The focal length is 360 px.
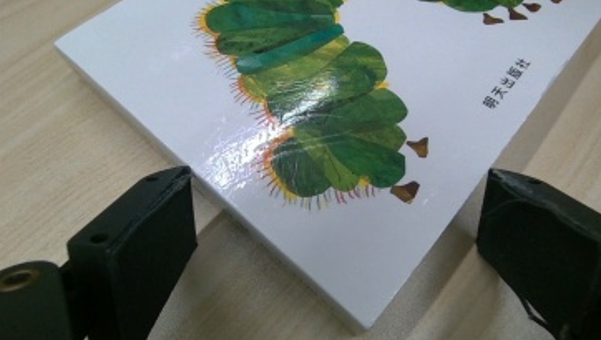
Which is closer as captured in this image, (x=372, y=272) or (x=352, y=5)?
(x=372, y=272)

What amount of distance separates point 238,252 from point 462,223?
0.214ft

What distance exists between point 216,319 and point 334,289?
35mm

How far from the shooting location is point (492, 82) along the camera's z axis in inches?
4.00

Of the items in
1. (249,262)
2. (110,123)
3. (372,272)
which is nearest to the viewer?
(372,272)

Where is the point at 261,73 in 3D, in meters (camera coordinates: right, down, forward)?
(-0.011, -0.027, 0.102)

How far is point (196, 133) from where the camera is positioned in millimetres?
94

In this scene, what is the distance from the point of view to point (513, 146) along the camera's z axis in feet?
0.384

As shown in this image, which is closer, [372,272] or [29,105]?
[372,272]

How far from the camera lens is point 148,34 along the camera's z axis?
0.109 metres

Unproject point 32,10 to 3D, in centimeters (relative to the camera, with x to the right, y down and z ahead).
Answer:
(-11.2, -6.7, 15.2)

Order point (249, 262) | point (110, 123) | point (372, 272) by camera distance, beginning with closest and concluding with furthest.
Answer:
1. point (372, 272)
2. point (249, 262)
3. point (110, 123)

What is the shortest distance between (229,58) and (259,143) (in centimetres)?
3.0

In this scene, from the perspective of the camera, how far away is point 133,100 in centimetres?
9.9

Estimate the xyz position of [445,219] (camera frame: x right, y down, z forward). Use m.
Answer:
(0.034, 0.012, 0.084)

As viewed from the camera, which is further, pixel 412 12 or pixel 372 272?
pixel 412 12

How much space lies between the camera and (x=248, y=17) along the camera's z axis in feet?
0.370

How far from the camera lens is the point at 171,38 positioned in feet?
0.355

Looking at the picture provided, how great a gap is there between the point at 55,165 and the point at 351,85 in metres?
0.096

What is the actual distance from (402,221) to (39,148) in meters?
0.117

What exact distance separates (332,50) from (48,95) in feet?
0.336

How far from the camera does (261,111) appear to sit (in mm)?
96

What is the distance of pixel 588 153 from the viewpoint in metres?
0.115
